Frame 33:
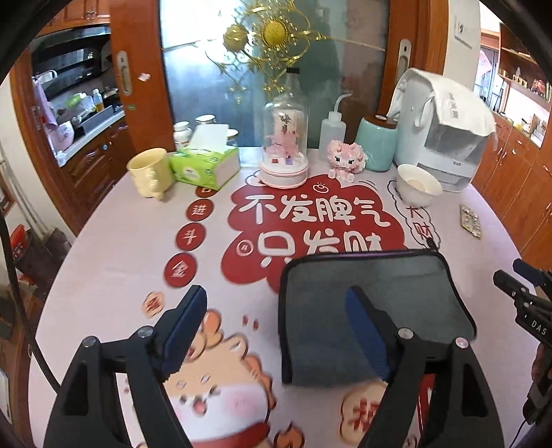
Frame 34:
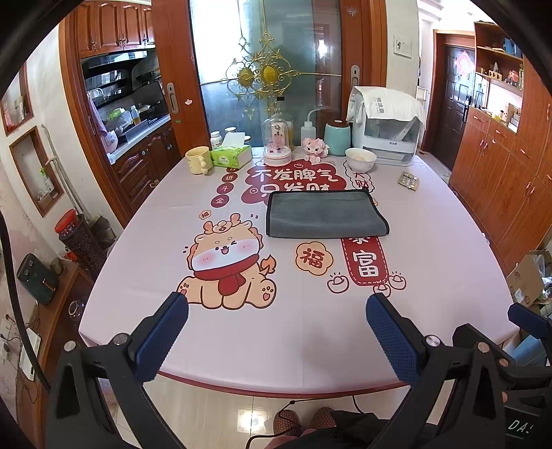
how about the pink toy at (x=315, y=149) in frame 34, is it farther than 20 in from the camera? yes
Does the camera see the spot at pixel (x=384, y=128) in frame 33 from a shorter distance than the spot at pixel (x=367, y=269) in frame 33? no
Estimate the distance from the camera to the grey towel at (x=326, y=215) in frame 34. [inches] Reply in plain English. It's 20.6 in away.
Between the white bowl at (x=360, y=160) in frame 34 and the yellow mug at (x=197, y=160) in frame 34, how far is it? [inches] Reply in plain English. My estimate is 23.2 in.
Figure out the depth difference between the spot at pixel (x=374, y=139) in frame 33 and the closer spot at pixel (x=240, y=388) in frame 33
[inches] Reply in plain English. The spot at pixel (x=374, y=139) in frame 33 is farther by 10.5 in.
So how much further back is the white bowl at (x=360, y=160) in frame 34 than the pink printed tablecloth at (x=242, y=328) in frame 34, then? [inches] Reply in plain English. That's about 13.4 in.
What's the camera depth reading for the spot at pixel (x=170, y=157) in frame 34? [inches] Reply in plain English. Approximately 75.0 in.
